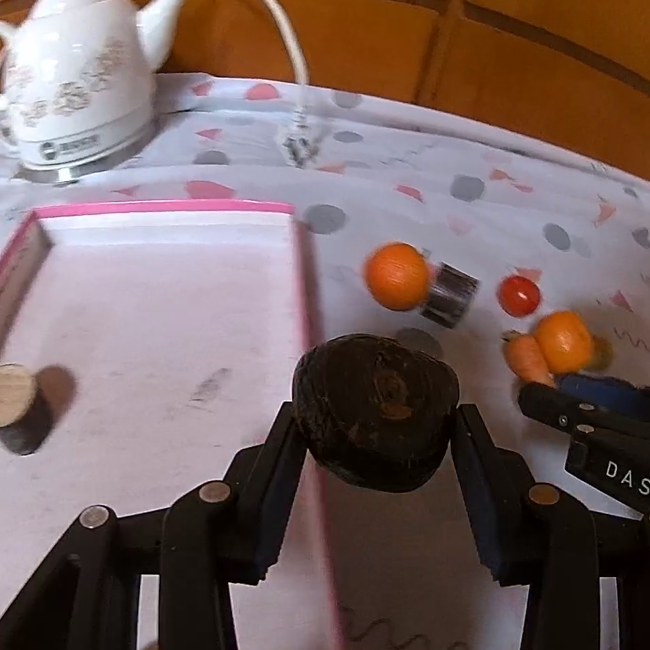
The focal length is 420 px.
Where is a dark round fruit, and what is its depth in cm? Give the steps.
Location: (375, 404)
Edge pixels: (292, 392), (449, 430)
Apparent size = √((449 - 292)² + (430 - 392)²) = 162 px
Physical size ≈ 4.3 cm
Distance from the camera = focal length · physical size / apparent size = 420 · 4.3 / 162 = 11.1 cm
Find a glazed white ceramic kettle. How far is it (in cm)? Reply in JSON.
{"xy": [74, 107], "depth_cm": 23.4}
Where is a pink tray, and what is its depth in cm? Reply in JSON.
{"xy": [161, 315], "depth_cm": 20.5}
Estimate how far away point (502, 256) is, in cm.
31.9
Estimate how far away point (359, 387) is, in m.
0.11
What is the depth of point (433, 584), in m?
0.14
